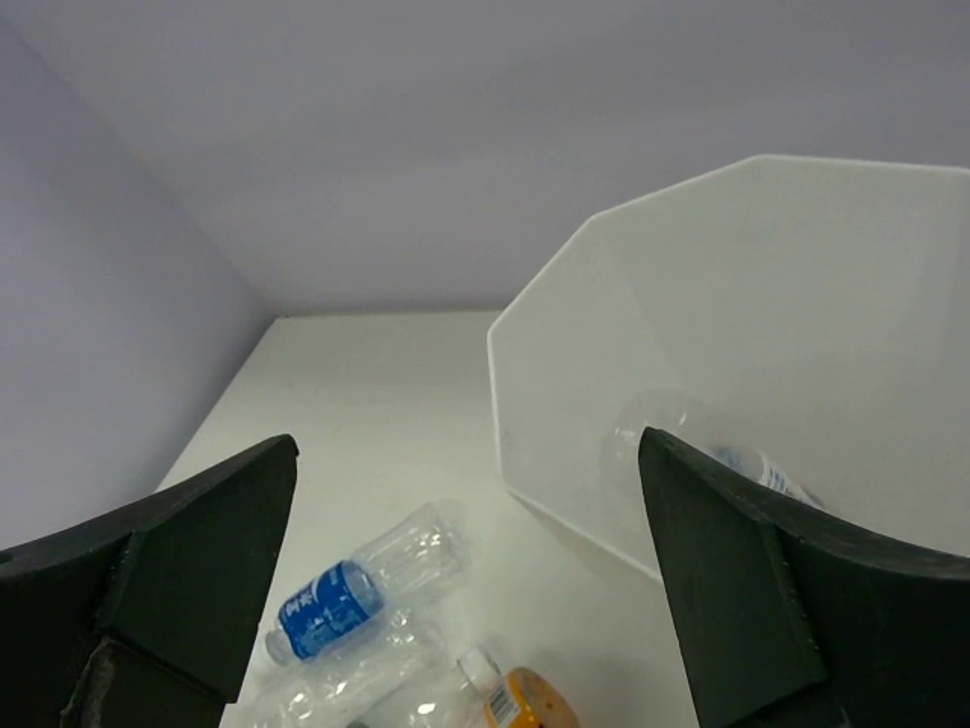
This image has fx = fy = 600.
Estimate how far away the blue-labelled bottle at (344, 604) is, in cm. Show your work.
True size: about 18.7 cm
Edges: (269, 654), (453, 534)
Apparent size = sqrt((453 - 269)^2 + (654 - 534)^2) = 220 px
Depth = focal length * true size / apparent size = 600 * 18.7 / 220 = 51.0 cm
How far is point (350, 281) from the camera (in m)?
0.844
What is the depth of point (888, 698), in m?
0.061
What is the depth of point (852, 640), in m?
0.063
